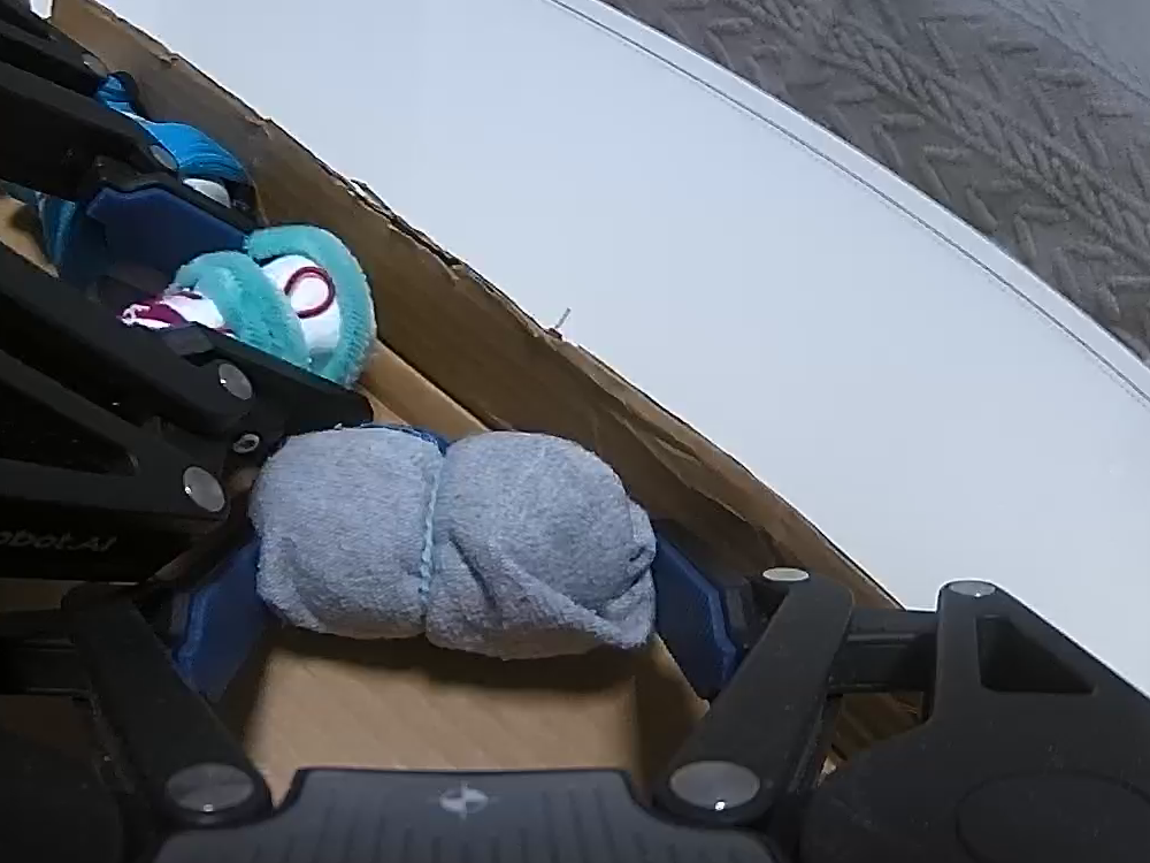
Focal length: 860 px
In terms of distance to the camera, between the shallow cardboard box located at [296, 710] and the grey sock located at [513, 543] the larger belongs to the shallow cardboard box.
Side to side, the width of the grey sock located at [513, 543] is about 3.2cm.
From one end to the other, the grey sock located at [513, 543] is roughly 6.1cm.
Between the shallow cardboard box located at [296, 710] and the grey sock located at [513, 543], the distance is 6.2cm.
